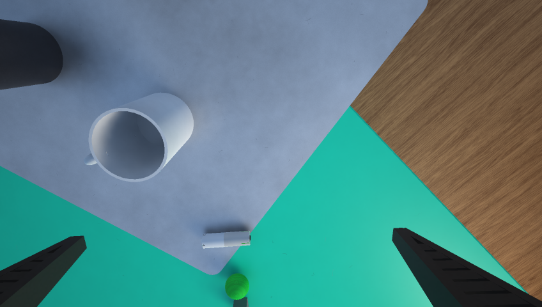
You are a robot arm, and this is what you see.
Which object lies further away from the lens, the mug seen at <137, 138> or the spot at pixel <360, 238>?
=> spot at pixel <360, 238>
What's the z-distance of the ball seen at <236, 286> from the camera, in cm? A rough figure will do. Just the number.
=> 44
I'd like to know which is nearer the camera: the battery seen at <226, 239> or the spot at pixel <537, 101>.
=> battery seen at <226, 239>
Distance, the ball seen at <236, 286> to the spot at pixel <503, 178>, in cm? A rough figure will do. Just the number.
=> 120
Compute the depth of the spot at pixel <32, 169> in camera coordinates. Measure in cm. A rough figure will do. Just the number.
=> 41
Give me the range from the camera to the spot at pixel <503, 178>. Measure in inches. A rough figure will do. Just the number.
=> 45
